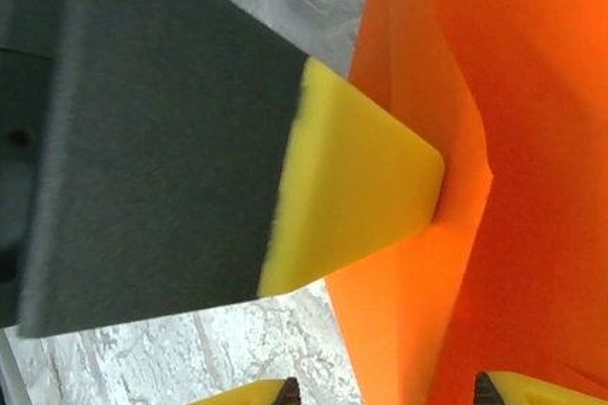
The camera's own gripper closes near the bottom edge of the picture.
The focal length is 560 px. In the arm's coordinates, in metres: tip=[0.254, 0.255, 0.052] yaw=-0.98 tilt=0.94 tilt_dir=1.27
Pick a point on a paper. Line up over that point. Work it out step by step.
Paper: pixel (550, 105)
Spot straight below the gripper: (500, 382)
Error right in the image ≈ 0.019 m
Error up in the image ≈ 0.057 m
Image right, in the arm's axes = (cos(yaw), sin(yaw)) = (cos(-0.98), sin(-0.98)) = (0.557, -0.830)
Image up, in the arm's axes = (-sin(yaw), cos(yaw)) = (0.830, 0.557)
Move = error right × image right + error up × image up = 0.019 × (0.557, -0.830) + 0.057 × (0.830, 0.557) = (0.058, 0.016) m
Goal = tip + move = (0.254, 0.255) + (0.058, 0.016) = (0.312, 0.271) m
Length of the move = √(0.058² + 0.016²) = 0.060 m
Lined up to begin with (within 0.02 m)? 0.060 ≥ 0.02, so no
